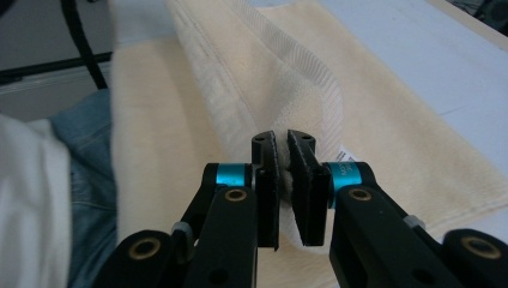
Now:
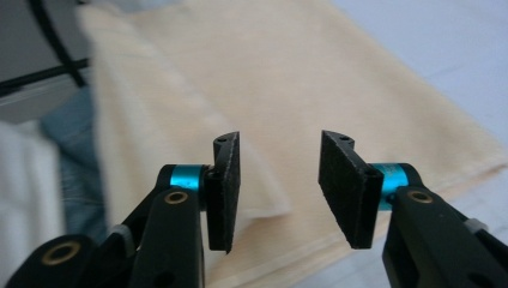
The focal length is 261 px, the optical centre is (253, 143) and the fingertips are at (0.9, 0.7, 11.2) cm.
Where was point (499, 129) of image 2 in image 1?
[499, 168]
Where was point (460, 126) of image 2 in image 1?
[466, 160]
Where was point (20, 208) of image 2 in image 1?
[32, 209]
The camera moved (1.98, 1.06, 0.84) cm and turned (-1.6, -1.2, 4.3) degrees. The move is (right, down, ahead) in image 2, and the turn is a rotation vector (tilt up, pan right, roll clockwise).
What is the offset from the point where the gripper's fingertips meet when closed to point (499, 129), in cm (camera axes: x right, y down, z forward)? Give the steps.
Match in image 1: (499, 168)
Lens distortion: small
Corrected for the turn = (499, 168) rotated by (1.6, 1.2, -4.3) degrees = (510, 142)
Shift in y = 142 - 129 = 13 px
Pixels from centre = 142 - 143 = -1 px
Depth = (focal length · move down - pixels from centre · move ahead) / shift = (261 · 1.06 - (-1) · 0.84) / 13 = (276.66 - (-0.84)) / 13 = 277.5 / 13 = 21.3 cm
Right of the camera = (x - centre x) · depth / focal length = (499 - 253) · 21.3 / 261 = 20.1 cm
Down from the camera = (y - centre y) · depth / focal length = (129 - 143) · 21.3 / 261 = -1.1 cm
Offset = (right, down, depth) - fingertips = (20.1, -1.1, 21.3) - (0.9, 0.7, 11.2) = (19.2, -1.8, 10.1) cm
Between the fingers? no
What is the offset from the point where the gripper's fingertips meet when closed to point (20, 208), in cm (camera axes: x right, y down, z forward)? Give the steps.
Match in image 1: (32, 209)
Lens distortion: small
Corrected for the turn = (32, 209) rotated by (1.6, 1.2, -4.3) degrees = (48, 216)
Shift in x = 48 - 20 = 28 px
Pixels from centre = 48 - 253 = -205 px
Depth = (focal length · move right - pixels from centre · move ahead) / shift = (261 · 1.98 - (-205) · 0.84) / 28 = (516.78 - (-172.2)) / 28 = 688.98 / 28 = 24.6 cm
Right of the camera = (x - centre x) · depth / focal length = (20 - 253) · 24.6 / 261 = -22.0 cm
Down from the camera = (y - centre y) · depth / focal length = (208 - 143) · 24.6 / 261 = 6.1 cm
Offset = (right, down, depth) - fingertips = (-22.0, 6.1, 24.6) - (0.9, 0.7, 11.2) = (-22.9, 5.4, 13.4) cm
Between the fingers? no
